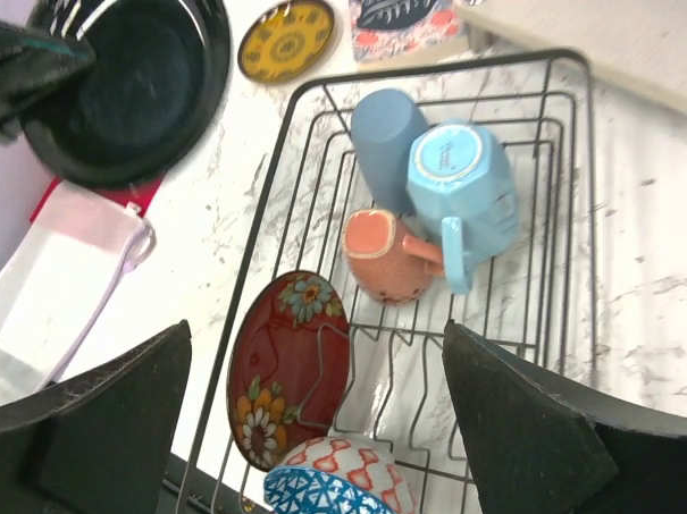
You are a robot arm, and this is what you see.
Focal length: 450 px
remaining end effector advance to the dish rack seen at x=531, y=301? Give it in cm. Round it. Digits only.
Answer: 15
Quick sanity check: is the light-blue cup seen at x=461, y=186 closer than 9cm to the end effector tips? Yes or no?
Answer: No
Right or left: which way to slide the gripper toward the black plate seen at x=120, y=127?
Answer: left
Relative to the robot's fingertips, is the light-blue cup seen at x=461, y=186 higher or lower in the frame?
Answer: Higher
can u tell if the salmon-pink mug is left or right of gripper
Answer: right
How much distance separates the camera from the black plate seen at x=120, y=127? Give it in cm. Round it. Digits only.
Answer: 27
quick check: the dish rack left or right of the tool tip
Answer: right
